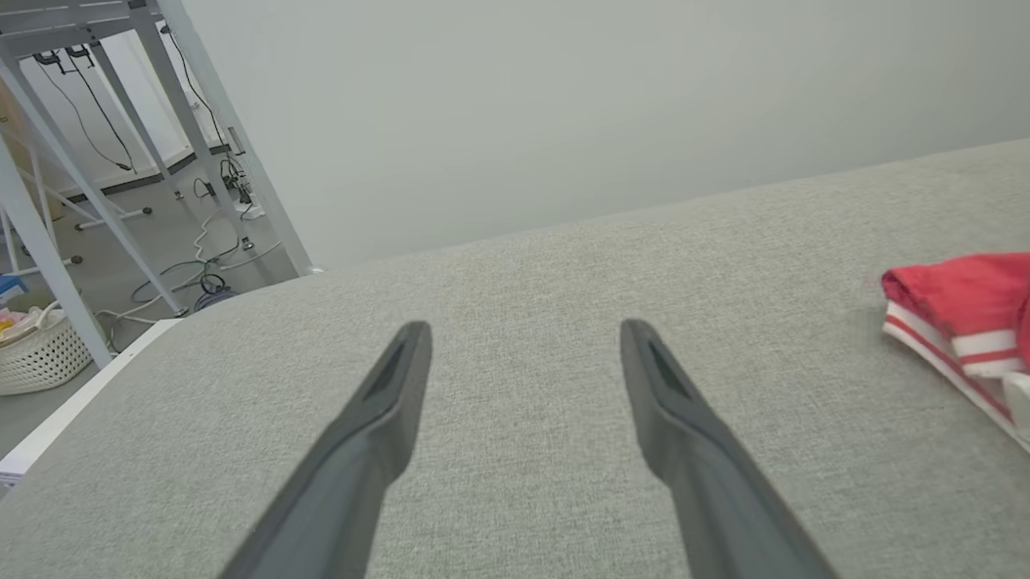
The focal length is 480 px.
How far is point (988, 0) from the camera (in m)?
0.492
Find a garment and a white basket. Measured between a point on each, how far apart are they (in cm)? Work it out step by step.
Garment: pixel (1004, 300), depth ≈ 19.4 cm
White basket: pixel (25, 360), depth ≈ 101.4 cm
Gap in the image plane ≈ 128.3 cm
Depth gap = 101.4 - 19.4 = 82.0 cm
Total distance = √(gap in the image plane² + depth gap²) = √(128.3² + 82.0²) = 152.3 cm
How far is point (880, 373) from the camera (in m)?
0.203
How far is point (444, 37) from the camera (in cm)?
52.8
